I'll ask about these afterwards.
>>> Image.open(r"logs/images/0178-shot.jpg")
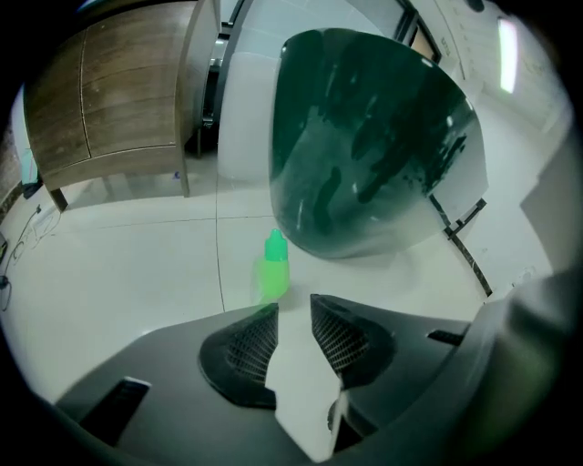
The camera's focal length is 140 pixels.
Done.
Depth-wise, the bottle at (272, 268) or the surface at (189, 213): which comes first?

The bottle at (272, 268)

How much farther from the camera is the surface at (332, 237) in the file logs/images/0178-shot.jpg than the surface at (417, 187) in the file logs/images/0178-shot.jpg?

16.9 cm

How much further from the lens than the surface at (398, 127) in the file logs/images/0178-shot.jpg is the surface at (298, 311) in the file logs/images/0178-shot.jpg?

18.0 cm

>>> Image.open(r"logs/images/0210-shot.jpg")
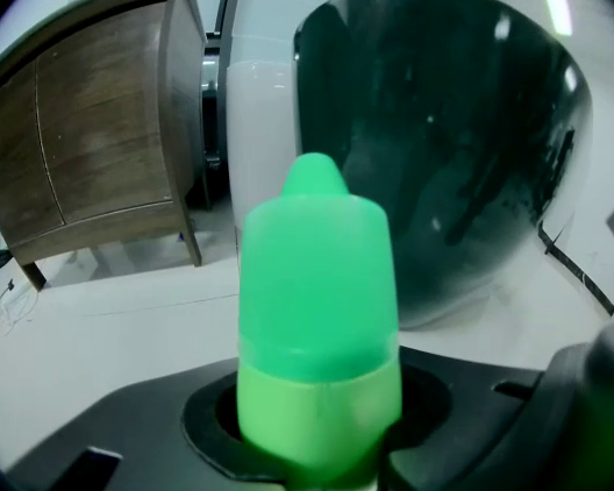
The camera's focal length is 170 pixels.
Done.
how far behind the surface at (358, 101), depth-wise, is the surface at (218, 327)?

18.0 cm

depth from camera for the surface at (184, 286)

40.6 cm

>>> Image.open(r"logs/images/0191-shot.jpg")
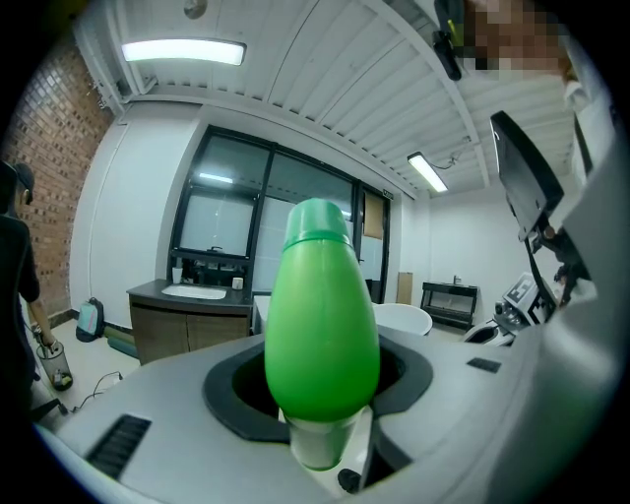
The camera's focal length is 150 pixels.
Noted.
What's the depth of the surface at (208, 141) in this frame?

140.9 cm

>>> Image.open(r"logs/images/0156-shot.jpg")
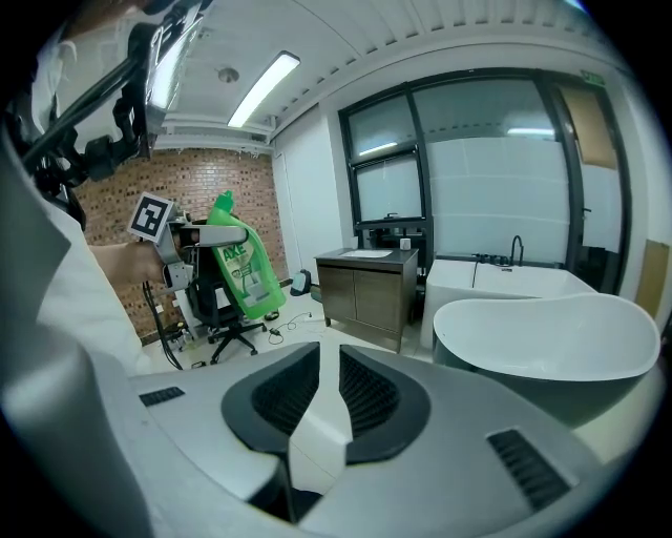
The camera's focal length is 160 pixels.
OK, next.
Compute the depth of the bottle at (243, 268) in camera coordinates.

23.9 cm

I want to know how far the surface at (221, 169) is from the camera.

179.7 cm

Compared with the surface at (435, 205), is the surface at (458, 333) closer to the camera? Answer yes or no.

Yes

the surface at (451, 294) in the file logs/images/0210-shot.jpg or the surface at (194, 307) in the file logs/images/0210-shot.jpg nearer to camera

The surface at (451, 294) in the file logs/images/0210-shot.jpg

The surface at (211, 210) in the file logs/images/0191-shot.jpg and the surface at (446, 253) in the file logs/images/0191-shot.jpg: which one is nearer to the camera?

The surface at (211, 210) in the file logs/images/0191-shot.jpg

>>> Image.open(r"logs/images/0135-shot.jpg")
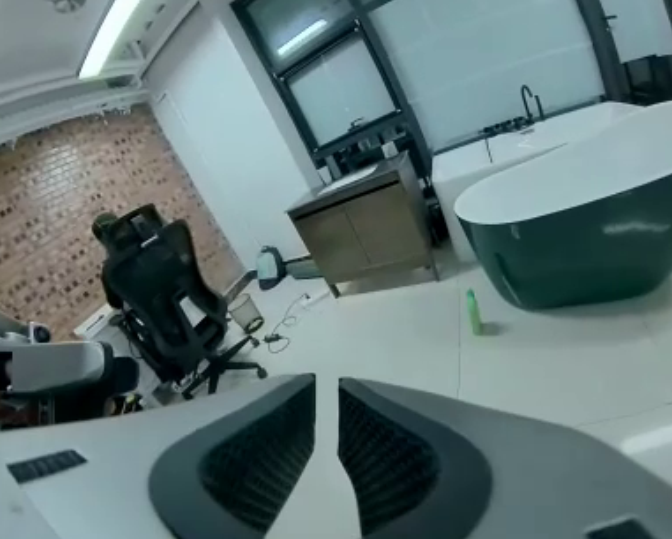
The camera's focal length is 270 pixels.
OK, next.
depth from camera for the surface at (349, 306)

178.6 cm

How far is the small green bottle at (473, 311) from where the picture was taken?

105.9 cm

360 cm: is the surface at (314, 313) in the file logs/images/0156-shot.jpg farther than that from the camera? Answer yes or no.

No

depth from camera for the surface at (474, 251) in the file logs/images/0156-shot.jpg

130.0 cm

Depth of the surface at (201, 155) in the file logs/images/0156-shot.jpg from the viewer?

153.2 cm

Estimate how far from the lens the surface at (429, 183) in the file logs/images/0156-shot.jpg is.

139.2 cm

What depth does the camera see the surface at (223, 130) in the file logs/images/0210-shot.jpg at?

100.3 cm

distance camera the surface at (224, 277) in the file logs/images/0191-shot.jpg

153.9 cm

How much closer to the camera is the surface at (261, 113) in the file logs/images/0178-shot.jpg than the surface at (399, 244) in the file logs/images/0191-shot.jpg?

224.2 cm

